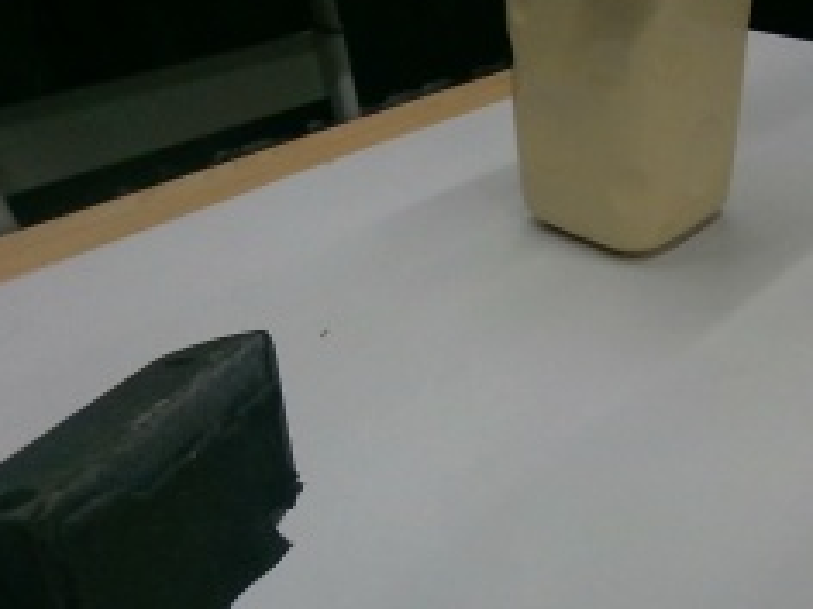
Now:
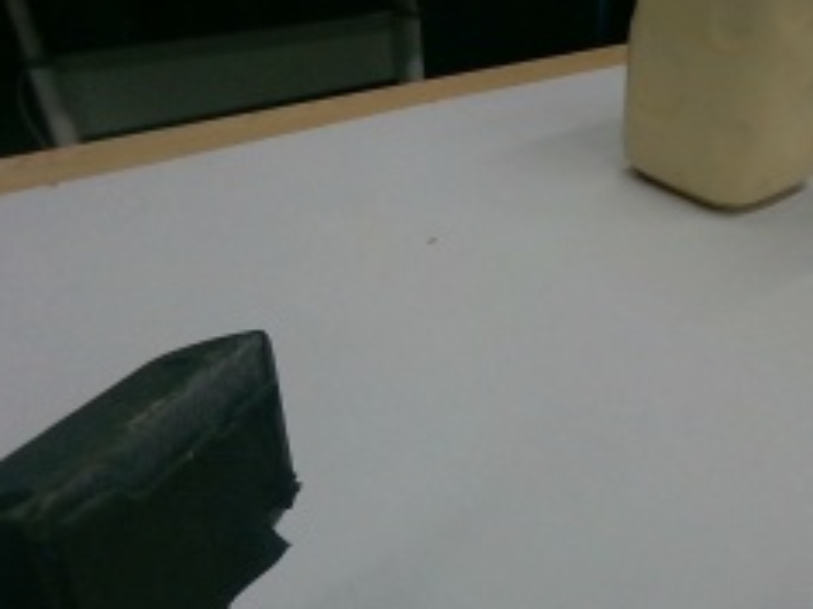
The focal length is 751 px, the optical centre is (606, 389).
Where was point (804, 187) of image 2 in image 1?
[719, 215]
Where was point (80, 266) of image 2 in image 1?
out of view
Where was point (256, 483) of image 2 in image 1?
on the gripper
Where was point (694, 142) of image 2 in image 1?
[592, 193]
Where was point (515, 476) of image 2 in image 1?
out of view
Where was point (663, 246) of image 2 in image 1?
[570, 307]
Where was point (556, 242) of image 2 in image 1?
[459, 317]
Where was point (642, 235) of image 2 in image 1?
[548, 297]
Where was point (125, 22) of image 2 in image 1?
[37, 73]
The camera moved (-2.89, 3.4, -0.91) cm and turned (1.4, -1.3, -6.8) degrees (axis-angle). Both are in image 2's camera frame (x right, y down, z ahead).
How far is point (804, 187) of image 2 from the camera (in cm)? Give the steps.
Same point in image 1: (719, 215)
Lens distortion: small
Corrected for the turn = (719, 215) rotated by (-1.4, 1.3, 6.8) degrees = (755, 249)
Shift in y = 249 - 187 = 62 px
Pixels from centre = 249 - 389 = -140 px
Depth = (focal length * move down - pixels from centre * move ahead) / shift = (751 * 3.4 - (-140) * (-0.91)) / 62 = (2553.4 - 127.4) / 62 = 2426 / 62 = 39.1 cm
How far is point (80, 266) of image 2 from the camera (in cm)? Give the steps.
Same point in image 1: out of view, so can't triangulate
Depth ≈ 27.6 cm
